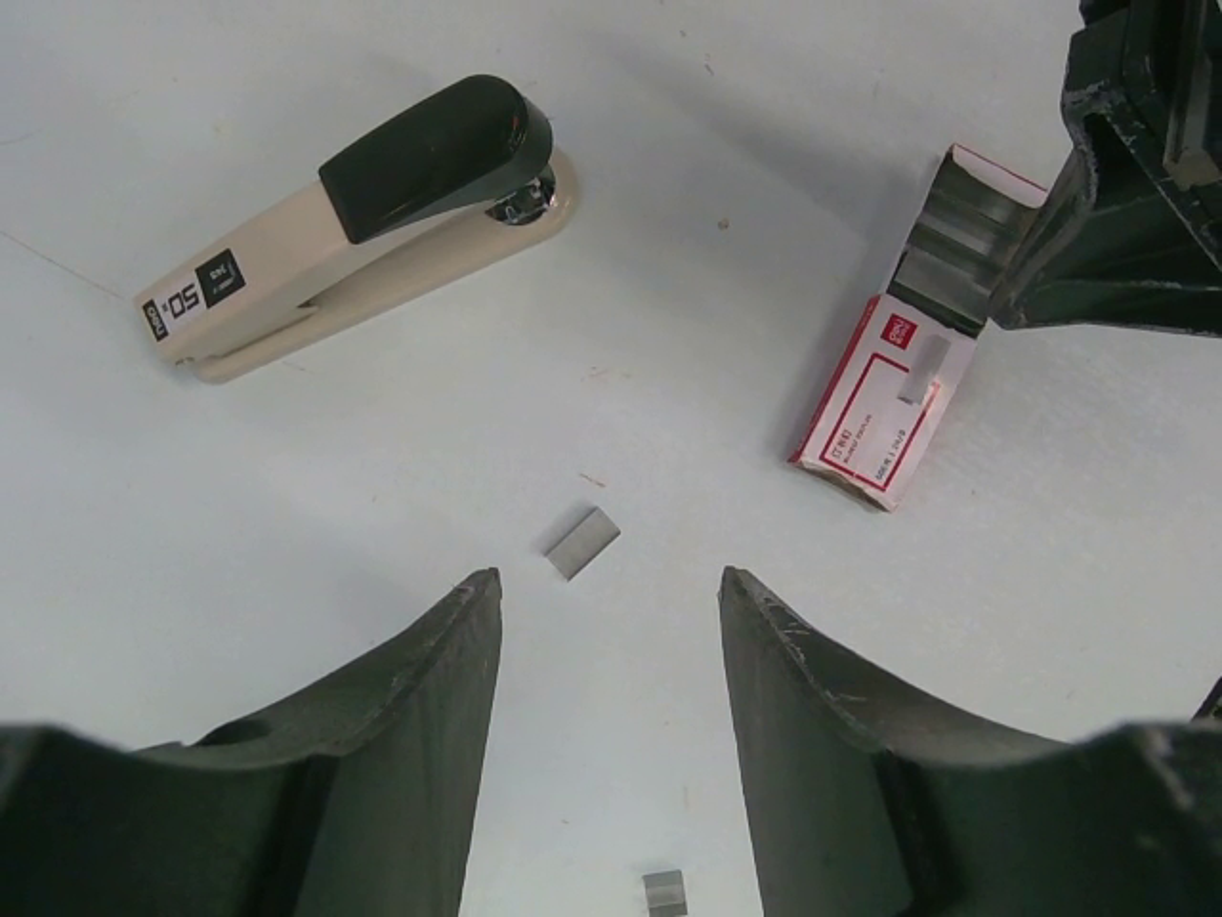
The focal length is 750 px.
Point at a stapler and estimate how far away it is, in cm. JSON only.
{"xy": [461, 182], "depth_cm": 20.8}
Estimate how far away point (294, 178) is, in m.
0.263
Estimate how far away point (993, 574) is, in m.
0.268
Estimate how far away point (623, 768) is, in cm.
26.7
